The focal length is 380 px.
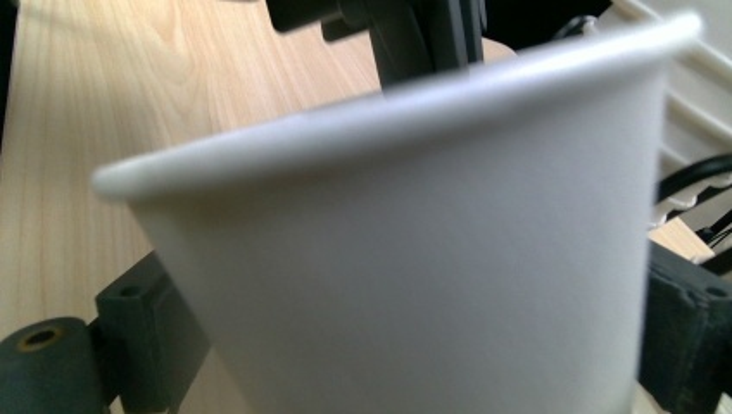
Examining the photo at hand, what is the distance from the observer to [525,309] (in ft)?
0.17

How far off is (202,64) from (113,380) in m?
0.22

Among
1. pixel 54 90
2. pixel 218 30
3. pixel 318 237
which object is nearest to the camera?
pixel 318 237

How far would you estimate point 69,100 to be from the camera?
177 mm

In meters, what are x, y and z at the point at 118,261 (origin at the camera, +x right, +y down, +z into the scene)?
(-0.093, 0.021, 0.140)

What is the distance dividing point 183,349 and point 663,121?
16.0cm

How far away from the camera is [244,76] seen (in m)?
0.25

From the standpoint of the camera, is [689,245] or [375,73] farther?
[689,245]

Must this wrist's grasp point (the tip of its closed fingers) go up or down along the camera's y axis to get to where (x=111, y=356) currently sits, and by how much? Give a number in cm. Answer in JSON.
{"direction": "down", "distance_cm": 1.9}

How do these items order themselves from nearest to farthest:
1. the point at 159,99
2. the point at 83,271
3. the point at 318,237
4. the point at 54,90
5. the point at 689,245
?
the point at 318,237 → the point at 83,271 → the point at 54,90 → the point at 159,99 → the point at 689,245

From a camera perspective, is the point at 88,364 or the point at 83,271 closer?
the point at 88,364

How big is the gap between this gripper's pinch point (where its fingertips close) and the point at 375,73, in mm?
259

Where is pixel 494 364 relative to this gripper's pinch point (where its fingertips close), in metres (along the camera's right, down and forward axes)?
(0.010, 0.017, -0.057)

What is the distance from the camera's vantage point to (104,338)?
0.06 metres

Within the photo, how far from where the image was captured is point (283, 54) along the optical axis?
0.29 m

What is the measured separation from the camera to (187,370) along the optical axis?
0.07 meters

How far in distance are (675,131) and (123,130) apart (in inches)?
9.06

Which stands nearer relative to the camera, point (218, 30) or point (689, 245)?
point (218, 30)

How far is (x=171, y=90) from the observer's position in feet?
0.69

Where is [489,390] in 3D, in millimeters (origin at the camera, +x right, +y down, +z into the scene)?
(19, 28, 57)

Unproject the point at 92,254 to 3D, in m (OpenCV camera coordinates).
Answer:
(-0.101, 0.018, 0.138)

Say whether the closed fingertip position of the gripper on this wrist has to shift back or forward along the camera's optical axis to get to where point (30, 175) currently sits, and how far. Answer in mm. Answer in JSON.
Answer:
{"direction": "forward", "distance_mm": 34}

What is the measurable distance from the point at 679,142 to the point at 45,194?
0.768ft

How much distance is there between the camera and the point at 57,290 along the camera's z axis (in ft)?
0.41

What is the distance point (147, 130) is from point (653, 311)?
0.21 meters

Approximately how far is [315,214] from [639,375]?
0.07 metres

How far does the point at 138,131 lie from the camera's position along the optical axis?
183mm
